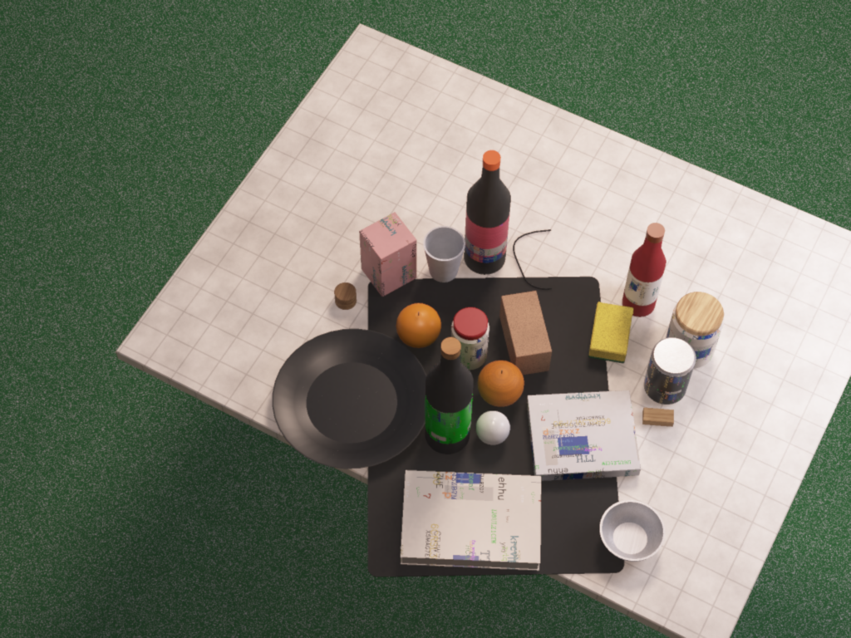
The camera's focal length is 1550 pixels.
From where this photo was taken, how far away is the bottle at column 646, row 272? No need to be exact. 2.6 meters
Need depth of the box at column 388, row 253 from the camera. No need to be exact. 2.7 meters
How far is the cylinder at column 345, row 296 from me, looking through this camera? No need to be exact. 2.7 meters
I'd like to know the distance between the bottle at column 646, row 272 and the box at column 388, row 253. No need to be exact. 0.4 meters
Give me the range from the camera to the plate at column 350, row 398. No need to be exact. 2.6 meters
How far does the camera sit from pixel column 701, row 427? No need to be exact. 2.6 meters
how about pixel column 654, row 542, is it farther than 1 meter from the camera Yes
